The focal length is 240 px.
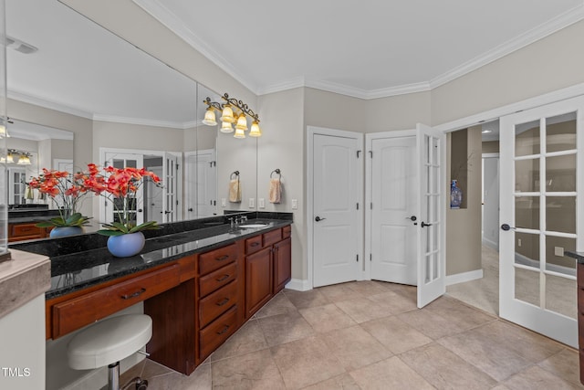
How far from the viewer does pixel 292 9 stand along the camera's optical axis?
1966mm

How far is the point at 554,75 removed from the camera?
6.88 feet

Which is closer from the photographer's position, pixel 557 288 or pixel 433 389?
pixel 433 389

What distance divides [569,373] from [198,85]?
3768mm

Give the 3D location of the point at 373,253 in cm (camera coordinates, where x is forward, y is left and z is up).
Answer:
(344, -115, -82)

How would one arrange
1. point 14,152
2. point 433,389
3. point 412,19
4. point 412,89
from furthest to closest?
point 412,89 → point 412,19 → point 433,389 → point 14,152

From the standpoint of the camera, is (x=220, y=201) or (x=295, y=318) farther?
(x=220, y=201)

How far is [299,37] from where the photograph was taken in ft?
7.63

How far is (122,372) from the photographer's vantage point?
168cm

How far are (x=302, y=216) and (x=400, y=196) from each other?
1.37m

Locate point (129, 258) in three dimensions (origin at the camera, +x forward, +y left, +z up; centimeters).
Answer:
(144, 96, -37)

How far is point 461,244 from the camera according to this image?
11.0 feet

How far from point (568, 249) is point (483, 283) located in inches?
57.8

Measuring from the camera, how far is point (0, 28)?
28.8 inches

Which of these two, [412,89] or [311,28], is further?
[412,89]

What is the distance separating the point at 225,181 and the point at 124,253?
5.35ft

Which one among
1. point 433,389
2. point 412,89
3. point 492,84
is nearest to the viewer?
point 433,389

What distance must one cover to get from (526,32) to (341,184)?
2271mm

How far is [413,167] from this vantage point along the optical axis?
3230 millimetres

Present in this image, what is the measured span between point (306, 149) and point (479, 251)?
9.47 ft

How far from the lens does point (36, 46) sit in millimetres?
1303

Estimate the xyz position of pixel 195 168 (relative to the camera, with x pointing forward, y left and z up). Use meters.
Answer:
(2.46, 0.97, 0.27)

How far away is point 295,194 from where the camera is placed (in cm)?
314
